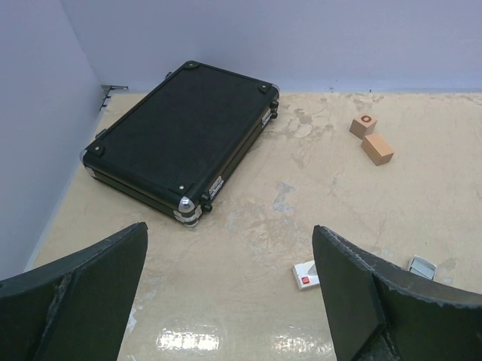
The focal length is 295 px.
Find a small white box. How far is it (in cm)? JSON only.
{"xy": [305, 274], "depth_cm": 36.5}
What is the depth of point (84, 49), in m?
0.59
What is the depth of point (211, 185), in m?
0.41
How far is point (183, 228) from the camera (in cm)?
42.6
